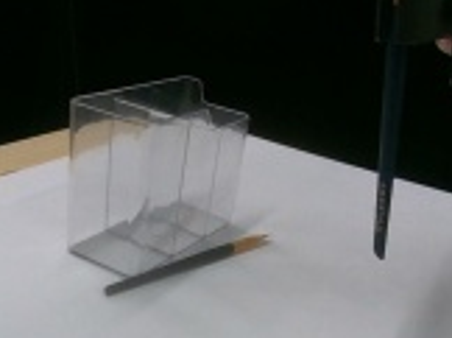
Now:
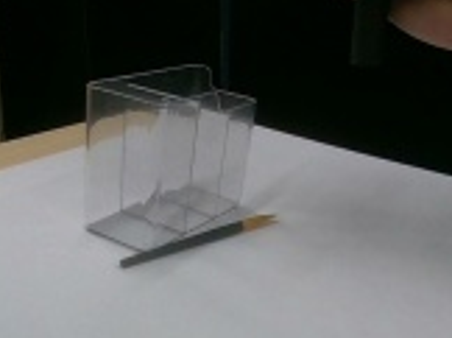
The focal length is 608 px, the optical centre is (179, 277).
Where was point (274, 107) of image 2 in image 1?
[267, 115]
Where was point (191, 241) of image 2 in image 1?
[180, 263]
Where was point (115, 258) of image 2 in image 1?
[100, 284]
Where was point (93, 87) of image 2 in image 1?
[77, 104]
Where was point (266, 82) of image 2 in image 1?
[259, 83]
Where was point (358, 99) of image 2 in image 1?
[349, 105]
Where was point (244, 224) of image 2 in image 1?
[234, 247]
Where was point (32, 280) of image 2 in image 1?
[11, 307]
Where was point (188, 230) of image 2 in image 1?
[176, 252]
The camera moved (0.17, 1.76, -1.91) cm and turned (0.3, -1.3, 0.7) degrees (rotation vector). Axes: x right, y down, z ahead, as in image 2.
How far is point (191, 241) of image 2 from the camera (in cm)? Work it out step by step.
Same point in image 1: (180, 263)
Lens distortion: small
With the camera's turn undone = (180, 263) rotated by (-0.3, 1.3, -0.7) degrees = (194, 266)
Shift in y = 266 - 241 = 25 px
Pixels from centre = 266 - 277 = -11 px
Depth = (focal length · move down - pixels from centre · move ahead) / shift = (608 · 1.76 - (-11) · (-1.91)) / 25 = (1070.08 - 21.01) / 25 = 1049.07 / 25 = 42.0 cm
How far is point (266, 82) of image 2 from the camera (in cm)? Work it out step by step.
Same point in image 1: (259, 83)
Lens distortion: small
With the camera's turn undone = (259, 83) rotated by (-0.3, 1.3, -0.7) degrees = (271, 85)
Shift in x = 271 - 266 = 5 px, too small to triangulate
Estimated depth ≈ 113.5 cm
